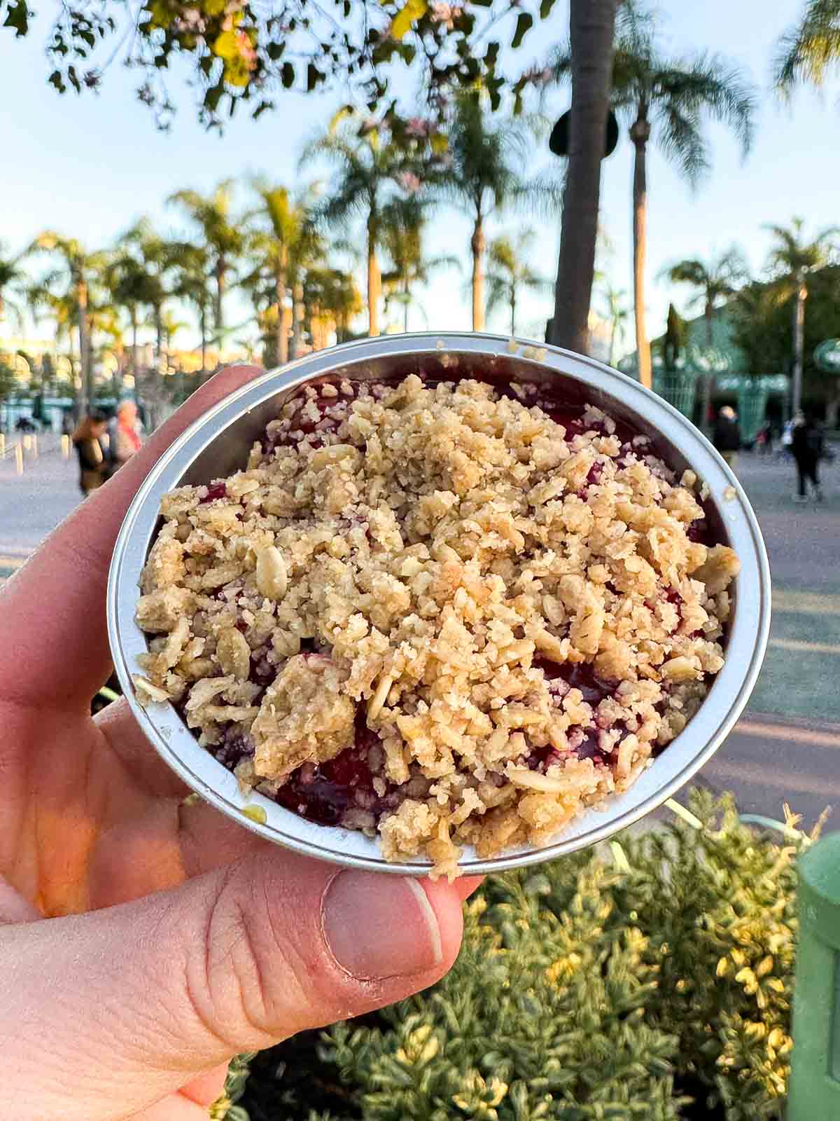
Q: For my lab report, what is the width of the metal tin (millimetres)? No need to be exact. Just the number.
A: 96
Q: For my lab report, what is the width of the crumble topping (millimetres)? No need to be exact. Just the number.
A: 84
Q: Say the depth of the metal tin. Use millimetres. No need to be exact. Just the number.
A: 169
